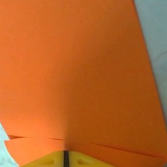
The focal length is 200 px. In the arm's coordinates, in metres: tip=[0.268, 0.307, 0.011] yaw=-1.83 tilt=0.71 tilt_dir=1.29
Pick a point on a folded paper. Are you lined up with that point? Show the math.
Folded paper: at (56, 57)
Where the gripper would land if it went straight down: (69, 158)
Offset right in the picture ≈ -0.005 m
Offset up in the picture ≈ 0.050 m
Picture right, in the arm's axes = (cos(yaw), sin(yaw)) = (cos(-1.83), sin(-1.83)) = (-0.256, -0.967)
Picture up, in the arm's axes = (-sin(yaw), cos(yaw)) = (0.967, -0.256)
Move = offset right × picture right + offset up × picture up = -0.005 × (-0.256, -0.967) + 0.050 × (0.967, -0.256) = (0.050, -0.008) m
Target = tip + move = (0.268, 0.307) + (0.050, -0.008) = (0.318, 0.299) m
Distance to move = √(0.050² + (-0.008)²) = 0.051 m
Lined up (within 0.02 m)? 0.051 ≥ 0.02, so no
